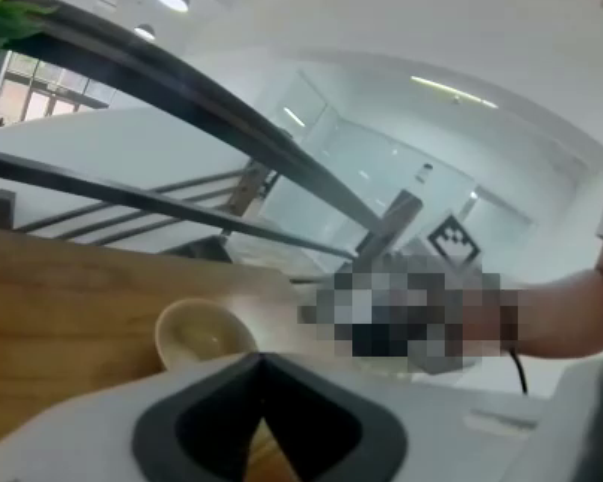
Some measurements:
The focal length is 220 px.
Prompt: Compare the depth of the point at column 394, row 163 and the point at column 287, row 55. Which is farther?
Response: The point at column 394, row 163

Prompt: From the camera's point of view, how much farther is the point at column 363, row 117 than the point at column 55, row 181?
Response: 3.51 meters

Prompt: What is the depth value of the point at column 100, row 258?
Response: 0.23 meters

